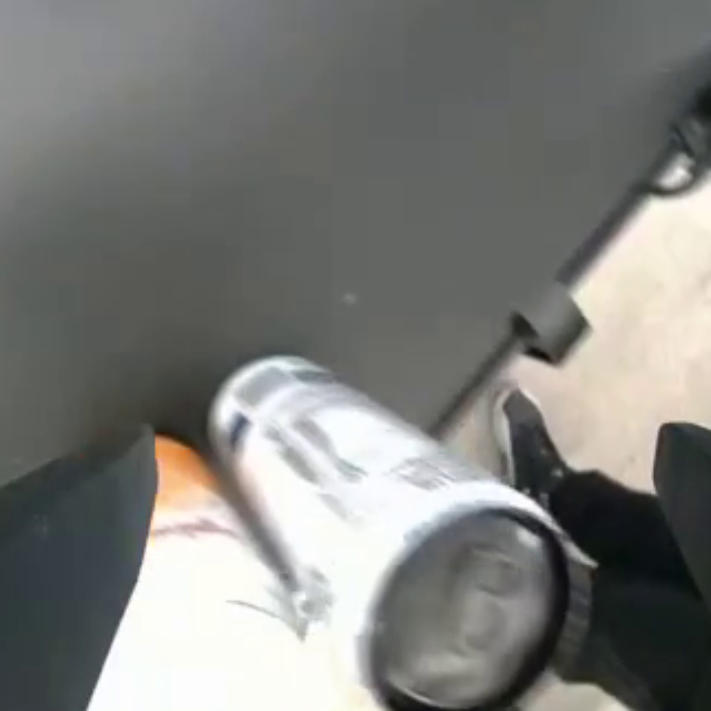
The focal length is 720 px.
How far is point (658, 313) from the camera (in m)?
1.496
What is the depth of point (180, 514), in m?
0.195
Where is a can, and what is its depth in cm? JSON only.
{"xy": [424, 550], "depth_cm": 14.8}
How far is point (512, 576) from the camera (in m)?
0.157
